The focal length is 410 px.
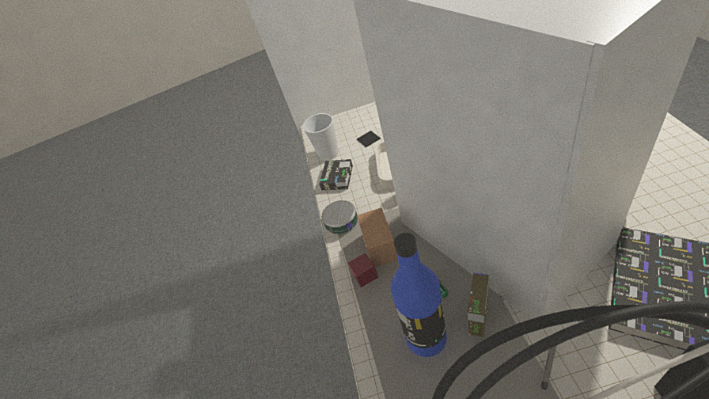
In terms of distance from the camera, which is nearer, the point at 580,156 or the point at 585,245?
the point at 580,156

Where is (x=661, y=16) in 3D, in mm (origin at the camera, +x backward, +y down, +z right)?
(-405, -180, 302)

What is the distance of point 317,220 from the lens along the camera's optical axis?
7.316 feet

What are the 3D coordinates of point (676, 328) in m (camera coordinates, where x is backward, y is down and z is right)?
(-0.664, 0.209, 0.519)

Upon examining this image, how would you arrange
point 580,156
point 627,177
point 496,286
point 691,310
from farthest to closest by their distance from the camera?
point 496,286 > point 627,177 > point 580,156 > point 691,310

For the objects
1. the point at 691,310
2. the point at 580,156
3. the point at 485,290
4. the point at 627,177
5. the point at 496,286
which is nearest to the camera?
the point at 691,310

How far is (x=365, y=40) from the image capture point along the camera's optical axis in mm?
637

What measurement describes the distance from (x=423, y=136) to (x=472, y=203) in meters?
0.135

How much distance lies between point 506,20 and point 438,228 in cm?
47.3

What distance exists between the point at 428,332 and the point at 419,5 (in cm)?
49.0

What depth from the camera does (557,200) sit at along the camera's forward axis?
1.687ft

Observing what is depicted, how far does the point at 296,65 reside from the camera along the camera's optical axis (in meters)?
1.192

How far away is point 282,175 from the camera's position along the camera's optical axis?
255.4cm

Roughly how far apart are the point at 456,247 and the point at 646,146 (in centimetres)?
35.5

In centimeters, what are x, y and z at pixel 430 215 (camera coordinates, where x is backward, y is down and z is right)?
(-82.7, 3.3, 15.2)

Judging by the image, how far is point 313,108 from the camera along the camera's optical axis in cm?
130.2

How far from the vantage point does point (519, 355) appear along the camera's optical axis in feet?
1.369

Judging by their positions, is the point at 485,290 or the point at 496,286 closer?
the point at 485,290

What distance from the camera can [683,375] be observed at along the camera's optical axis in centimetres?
56.1

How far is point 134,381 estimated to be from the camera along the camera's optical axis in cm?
181.9

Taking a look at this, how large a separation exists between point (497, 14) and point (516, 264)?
40.7 centimetres

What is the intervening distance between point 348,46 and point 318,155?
32.7 cm
